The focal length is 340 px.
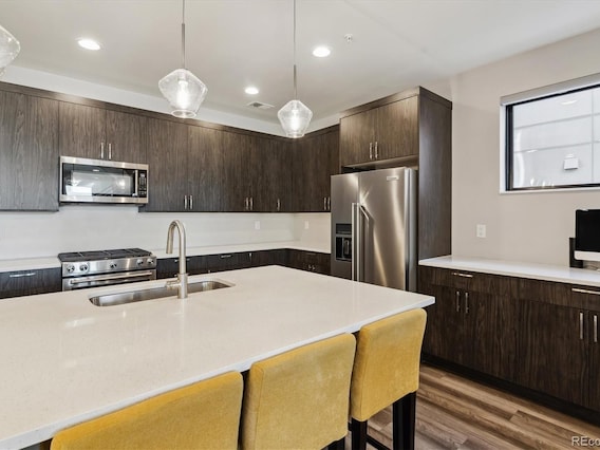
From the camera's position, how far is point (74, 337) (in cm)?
116

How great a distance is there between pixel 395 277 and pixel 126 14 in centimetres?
293

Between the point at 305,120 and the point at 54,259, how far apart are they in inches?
105

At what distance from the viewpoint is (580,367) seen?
7.15 feet

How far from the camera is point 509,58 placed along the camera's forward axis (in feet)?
9.88

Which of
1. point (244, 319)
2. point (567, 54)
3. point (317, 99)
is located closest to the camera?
point (244, 319)

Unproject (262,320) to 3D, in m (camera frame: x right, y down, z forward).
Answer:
(-0.15, 0.38, 1.34)

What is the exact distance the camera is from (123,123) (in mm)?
3498

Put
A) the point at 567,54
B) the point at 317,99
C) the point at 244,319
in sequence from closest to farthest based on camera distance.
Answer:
the point at 244,319, the point at 567,54, the point at 317,99

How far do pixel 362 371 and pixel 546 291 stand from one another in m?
1.76

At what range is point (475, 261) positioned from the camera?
2.99 metres

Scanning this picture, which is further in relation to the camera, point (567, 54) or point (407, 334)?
point (567, 54)

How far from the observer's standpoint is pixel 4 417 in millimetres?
713

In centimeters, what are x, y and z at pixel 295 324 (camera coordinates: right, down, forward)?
(-2, 38, 129)

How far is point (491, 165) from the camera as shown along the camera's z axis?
10.3 feet

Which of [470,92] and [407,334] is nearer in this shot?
[407,334]

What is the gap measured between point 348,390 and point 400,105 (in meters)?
2.73

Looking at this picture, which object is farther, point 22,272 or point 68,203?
point 68,203

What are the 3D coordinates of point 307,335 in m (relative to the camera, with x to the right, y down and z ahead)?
(0.03, 0.39, 1.18)

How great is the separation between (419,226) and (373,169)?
1123 mm

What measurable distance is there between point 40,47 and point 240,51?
1.61 m

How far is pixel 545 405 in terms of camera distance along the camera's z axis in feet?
7.70

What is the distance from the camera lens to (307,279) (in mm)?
2158
